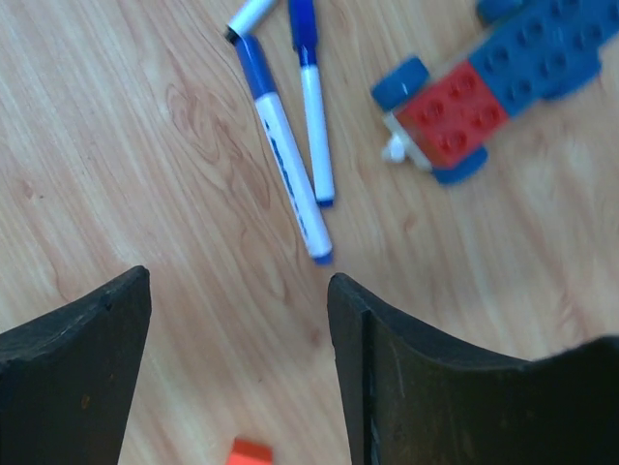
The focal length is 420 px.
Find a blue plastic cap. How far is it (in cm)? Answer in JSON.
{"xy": [248, 47], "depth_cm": 20.5}
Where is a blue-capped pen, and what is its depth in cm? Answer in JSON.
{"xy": [305, 24], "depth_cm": 19.9}
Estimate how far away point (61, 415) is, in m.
0.082
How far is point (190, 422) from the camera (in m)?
0.250
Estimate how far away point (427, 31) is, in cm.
21.0
